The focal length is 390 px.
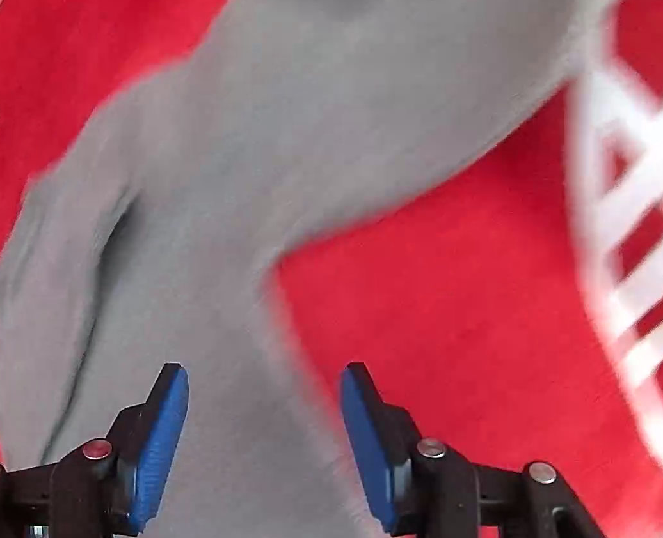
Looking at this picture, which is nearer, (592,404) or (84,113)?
(592,404)

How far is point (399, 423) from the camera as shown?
9.0cm

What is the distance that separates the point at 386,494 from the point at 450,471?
0.014 meters

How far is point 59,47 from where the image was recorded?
0.677 feet

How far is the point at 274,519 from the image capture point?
0.572ft

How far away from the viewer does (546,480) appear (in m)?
0.070

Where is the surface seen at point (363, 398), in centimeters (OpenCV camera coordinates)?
(0.9, 3.4, 10.0)

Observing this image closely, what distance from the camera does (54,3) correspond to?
181 millimetres

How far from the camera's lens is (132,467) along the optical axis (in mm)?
69

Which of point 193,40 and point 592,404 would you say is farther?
point 193,40

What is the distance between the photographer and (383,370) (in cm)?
18.3

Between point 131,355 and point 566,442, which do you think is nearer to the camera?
point 566,442

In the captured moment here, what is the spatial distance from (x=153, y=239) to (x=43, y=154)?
0.155 m

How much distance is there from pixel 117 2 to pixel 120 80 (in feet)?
0.207

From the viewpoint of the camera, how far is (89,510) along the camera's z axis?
0.052m

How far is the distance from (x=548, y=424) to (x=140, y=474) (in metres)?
0.168

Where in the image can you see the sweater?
(272, 146)

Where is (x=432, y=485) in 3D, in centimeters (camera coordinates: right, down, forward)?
(2.2, 4.3, 7.0)
